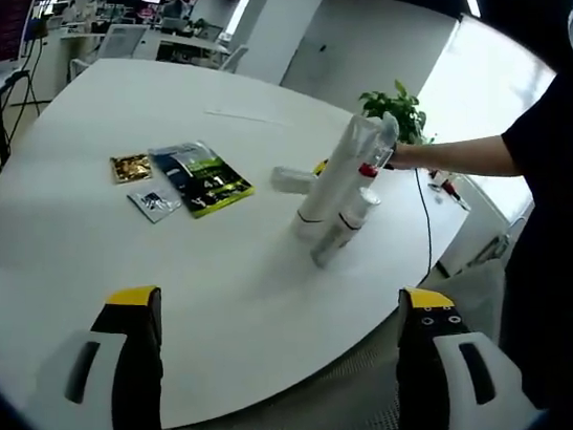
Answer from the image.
Q1. If you crop this photo a little at a time from the top edge, which of the small white bottle at pixel x=347, y=222 or the plant at pixel x=377, y=103 gets cut off first?
A: the small white bottle
B: the plant
A1. B

Q2. A laser rangefinder at the camera fires one pulse that strikes both the plant at pixel x=377, y=103 and the small white bottle at pixel x=347, y=222. Does the reflection off the plant at pixel x=377, y=103 come back earlier?
A: no
B: yes
A2. A

